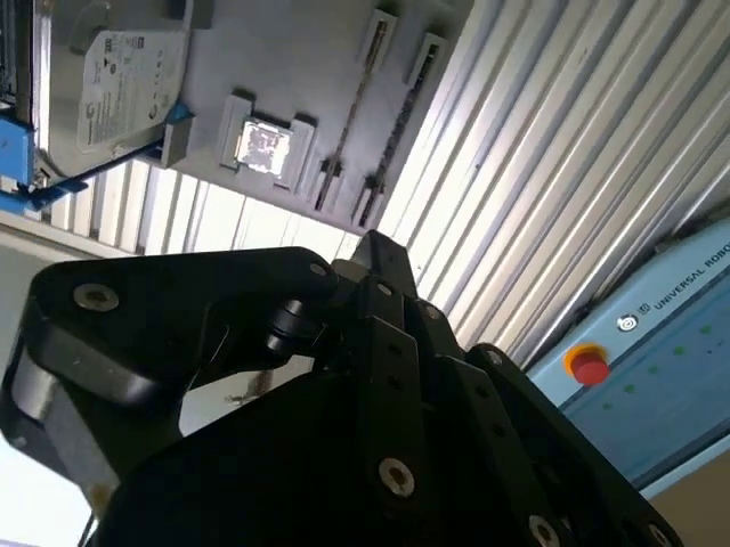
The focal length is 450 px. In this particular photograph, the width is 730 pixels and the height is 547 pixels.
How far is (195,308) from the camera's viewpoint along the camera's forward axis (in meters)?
0.081

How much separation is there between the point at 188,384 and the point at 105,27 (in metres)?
0.214

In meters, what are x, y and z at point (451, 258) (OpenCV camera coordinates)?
(0.076, -0.013, 0.393)

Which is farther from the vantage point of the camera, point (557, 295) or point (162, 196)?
point (557, 295)

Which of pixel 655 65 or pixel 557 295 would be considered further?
pixel 557 295

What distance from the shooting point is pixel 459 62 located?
317 millimetres

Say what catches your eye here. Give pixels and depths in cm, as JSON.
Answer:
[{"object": "red button", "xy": [587, 365], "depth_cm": 38.3}, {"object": "ram", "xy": [399, 114], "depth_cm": 32.8}]

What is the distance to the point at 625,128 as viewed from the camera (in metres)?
0.336

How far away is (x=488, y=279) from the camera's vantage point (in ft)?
1.325

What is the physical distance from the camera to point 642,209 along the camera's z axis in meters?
0.367

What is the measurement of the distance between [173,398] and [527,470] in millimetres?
59

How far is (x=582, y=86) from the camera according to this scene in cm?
32.3

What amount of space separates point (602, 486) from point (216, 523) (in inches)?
2.74

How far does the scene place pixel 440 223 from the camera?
378 mm

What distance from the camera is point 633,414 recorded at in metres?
0.437

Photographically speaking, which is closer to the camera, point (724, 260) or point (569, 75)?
point (569, 75)

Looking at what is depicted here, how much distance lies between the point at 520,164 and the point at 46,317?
34.5 cm

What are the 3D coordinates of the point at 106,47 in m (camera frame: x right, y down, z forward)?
(-0.125, -0.109, 0.216)
